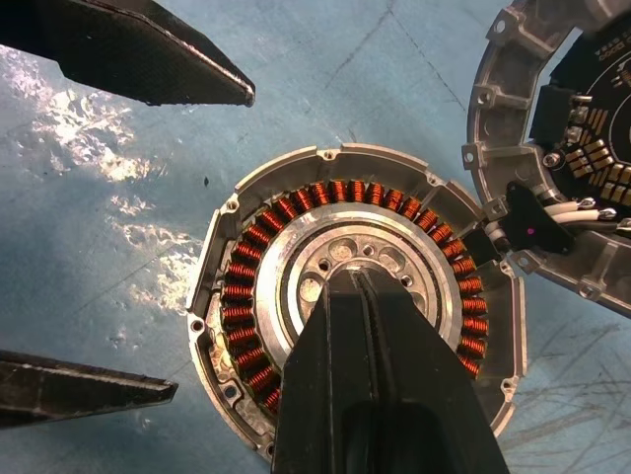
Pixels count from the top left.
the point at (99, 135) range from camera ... 15 cm
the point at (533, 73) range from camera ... 9 cm
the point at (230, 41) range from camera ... 17 cm
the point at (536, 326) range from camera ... 15 cm
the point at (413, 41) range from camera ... 19 cm
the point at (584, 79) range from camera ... 9 cm
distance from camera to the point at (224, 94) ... 10 cm
